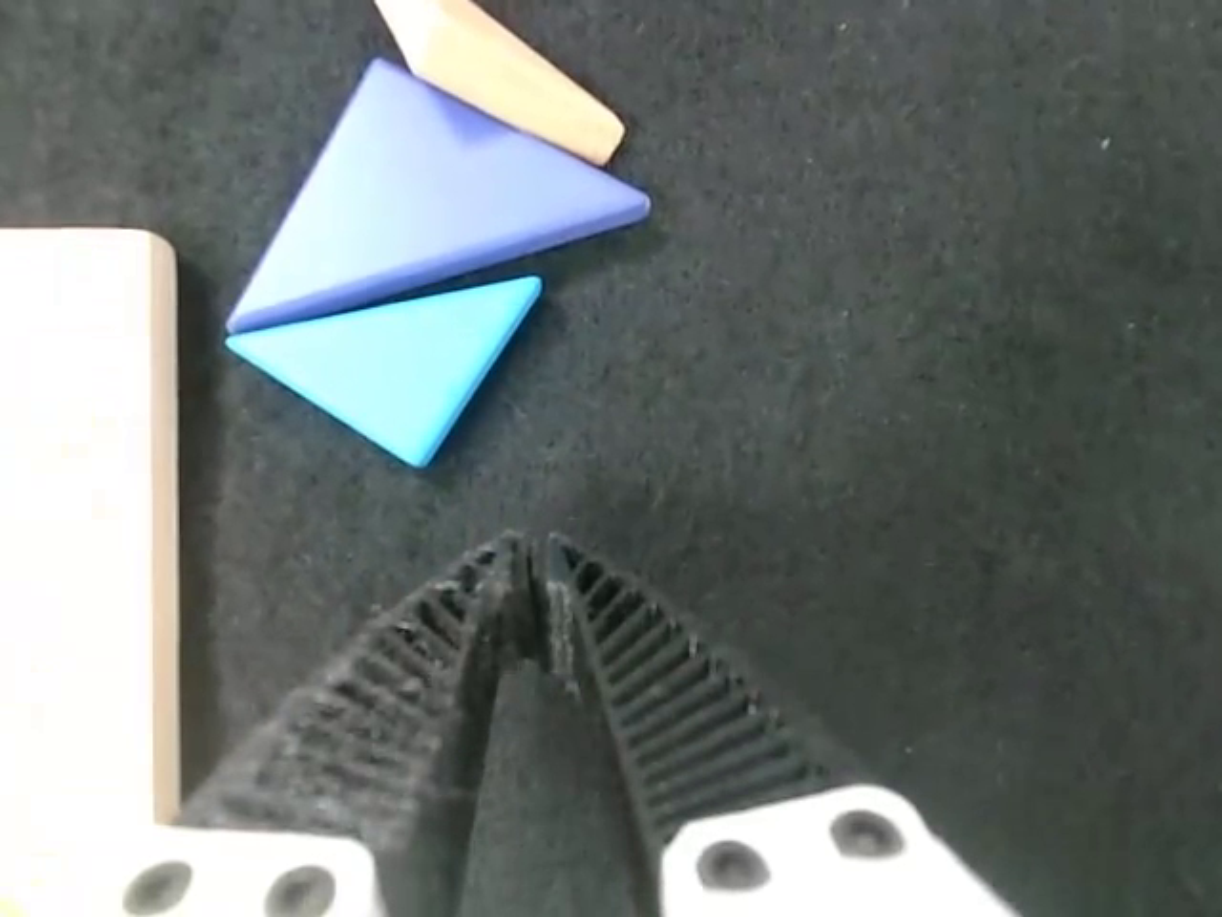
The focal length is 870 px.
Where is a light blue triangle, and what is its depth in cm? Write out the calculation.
Position in the image: (403, 362)
Edges: (382, 307), (414, 466)
Size in pixels = √((414 − 382)² + (466 − 307)²) = 162 px
Real size ≈ 2.5 cm
Depth = focal length × real size / size in pixels = 870 × 2.5 / 162 = 13.4 cm
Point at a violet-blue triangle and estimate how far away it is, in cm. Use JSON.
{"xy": [430, 201], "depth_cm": 13.6}
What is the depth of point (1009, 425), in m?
0.146
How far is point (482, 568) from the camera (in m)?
0.122
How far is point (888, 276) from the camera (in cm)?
14.7
